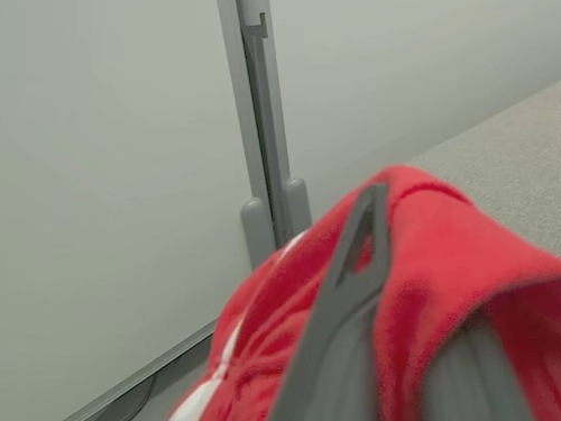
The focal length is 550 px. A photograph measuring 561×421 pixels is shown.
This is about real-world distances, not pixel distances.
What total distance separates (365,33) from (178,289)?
0.474 meters

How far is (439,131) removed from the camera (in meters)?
1.067

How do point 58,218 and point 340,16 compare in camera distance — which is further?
point 340,16

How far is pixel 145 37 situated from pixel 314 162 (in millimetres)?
333

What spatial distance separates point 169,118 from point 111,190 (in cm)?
10.8

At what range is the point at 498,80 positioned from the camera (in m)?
1.148

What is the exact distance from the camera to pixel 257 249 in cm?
87.0

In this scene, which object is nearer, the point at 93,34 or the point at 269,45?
the point at 93,34

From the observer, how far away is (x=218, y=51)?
28.27 inches

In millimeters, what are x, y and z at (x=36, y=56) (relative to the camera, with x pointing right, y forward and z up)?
(-239, 601, 156)

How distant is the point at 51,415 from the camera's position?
0.757 m

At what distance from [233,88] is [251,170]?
0.414 feet

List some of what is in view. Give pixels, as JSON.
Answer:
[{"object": "red cloth", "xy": [502, 302]}]

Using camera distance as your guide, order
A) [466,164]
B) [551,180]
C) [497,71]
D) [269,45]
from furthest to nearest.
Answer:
[497,71] > [269,45] > [466,164] > [551,180]

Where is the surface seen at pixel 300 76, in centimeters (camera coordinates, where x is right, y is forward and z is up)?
(2.9, 80.9, 19.7)

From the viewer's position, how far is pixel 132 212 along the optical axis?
0.728 metres

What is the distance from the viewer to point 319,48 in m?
0.810

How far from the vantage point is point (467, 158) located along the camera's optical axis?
1.977 ft
